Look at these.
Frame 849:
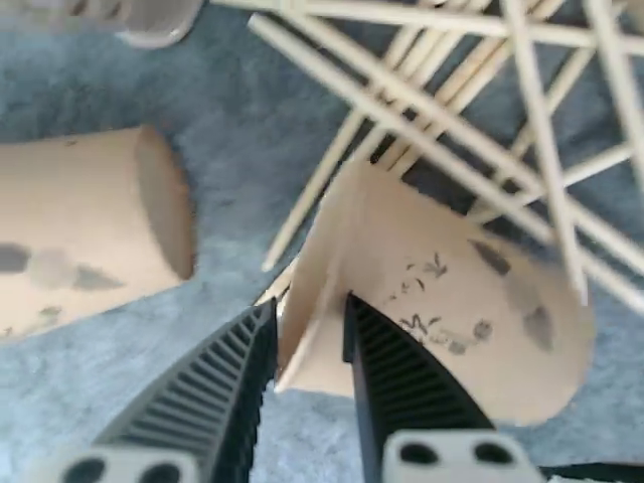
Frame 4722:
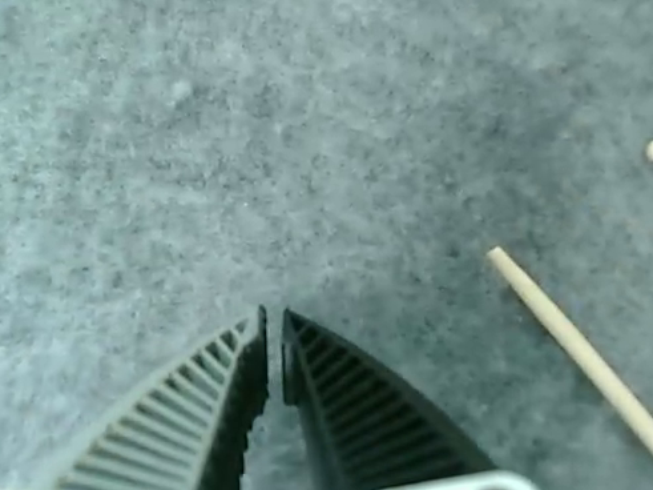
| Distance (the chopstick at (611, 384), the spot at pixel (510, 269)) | 0.033 m |
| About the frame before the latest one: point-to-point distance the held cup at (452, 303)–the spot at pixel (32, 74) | 0.151 m |
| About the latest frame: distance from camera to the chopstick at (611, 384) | 0.140 m |
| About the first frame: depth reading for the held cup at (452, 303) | 0.153 m |
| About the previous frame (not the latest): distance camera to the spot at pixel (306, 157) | 0.156 m |
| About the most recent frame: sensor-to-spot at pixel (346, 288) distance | 0.136 m |
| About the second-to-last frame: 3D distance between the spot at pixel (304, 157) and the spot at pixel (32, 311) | 0.097 m |
